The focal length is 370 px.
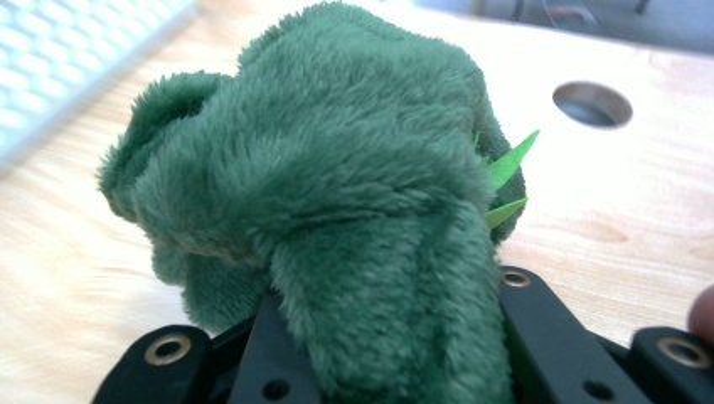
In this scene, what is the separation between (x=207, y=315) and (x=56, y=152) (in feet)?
0.645

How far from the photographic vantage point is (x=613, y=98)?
246mm

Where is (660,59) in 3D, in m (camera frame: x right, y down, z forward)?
(0.228, -0.106, 0.272)

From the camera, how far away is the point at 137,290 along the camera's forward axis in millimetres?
167

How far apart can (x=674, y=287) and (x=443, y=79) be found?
6.60 inches

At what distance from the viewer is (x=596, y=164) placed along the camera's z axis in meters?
0.210

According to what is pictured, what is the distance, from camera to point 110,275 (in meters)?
0.172

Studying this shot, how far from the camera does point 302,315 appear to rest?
0.209ft

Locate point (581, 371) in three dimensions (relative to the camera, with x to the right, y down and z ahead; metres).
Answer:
(0.034, 0.026, 0.055)

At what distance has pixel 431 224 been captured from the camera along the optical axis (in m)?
0.067

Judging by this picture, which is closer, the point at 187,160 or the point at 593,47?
the point at 187,160

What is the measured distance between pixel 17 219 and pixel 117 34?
140 mm

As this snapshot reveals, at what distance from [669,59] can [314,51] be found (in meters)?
0.321

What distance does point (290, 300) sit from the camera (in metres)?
0.067

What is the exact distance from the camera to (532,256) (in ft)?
0.574

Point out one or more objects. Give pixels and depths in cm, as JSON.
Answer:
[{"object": "fuzzy green cloth toy", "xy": [337, 209], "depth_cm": 6.7}]

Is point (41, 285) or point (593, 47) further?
point (593, 47)

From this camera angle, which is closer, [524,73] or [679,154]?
[679,154]
